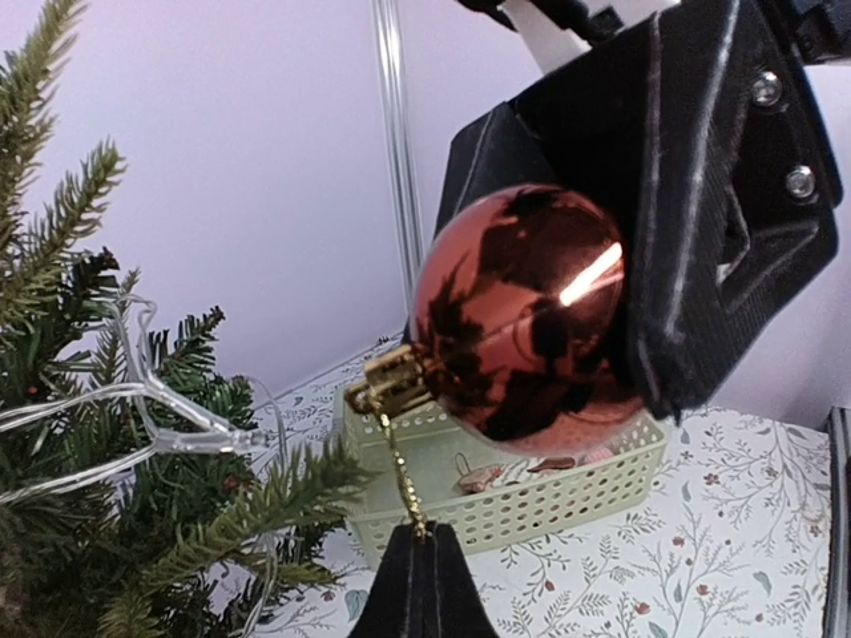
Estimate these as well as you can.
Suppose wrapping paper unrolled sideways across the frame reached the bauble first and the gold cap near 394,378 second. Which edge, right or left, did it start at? right
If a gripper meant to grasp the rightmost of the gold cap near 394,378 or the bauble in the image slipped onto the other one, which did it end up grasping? the gold cap
